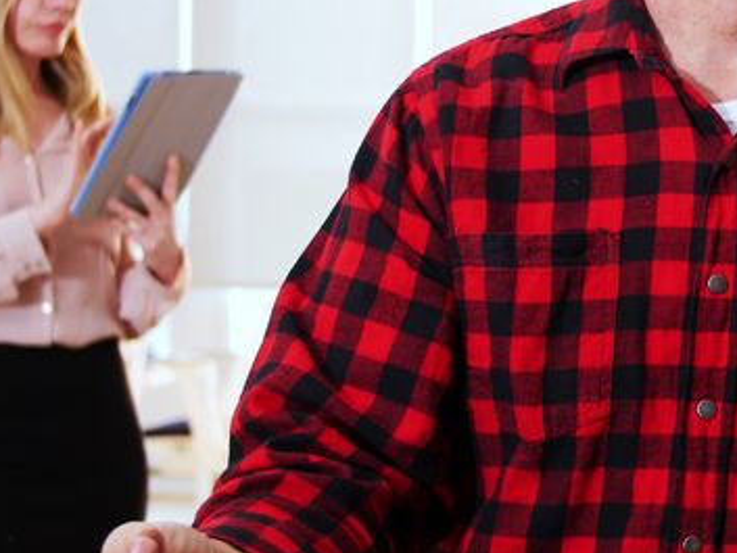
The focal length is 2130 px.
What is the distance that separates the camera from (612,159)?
1664 millimetres

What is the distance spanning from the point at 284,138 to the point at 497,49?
789cm

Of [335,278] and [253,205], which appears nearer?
[335,278]

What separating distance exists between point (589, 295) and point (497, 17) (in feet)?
25.9

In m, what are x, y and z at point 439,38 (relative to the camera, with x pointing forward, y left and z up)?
(9.50, -0.31, 1.05)

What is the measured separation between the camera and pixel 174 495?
29.7 ft

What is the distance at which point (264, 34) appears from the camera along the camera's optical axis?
31.6 feet

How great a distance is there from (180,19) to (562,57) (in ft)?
26.6

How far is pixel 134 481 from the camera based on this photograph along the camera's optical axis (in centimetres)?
317

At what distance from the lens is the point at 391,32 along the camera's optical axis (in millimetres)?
9568

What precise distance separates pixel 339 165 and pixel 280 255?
0.49 m

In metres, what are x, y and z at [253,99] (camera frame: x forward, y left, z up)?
(9.61, 0.50, 0.79)

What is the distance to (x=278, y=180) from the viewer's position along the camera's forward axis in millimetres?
9654

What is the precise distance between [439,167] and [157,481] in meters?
7.69

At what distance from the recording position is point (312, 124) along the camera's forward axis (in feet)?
31.5

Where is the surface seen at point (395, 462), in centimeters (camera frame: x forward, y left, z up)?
(163, -2, -14)

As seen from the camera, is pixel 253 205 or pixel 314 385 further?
pixel 253 205

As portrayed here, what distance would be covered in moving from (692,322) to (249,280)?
26.7ft

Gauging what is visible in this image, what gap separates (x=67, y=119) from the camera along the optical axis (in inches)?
129

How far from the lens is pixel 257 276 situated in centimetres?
972
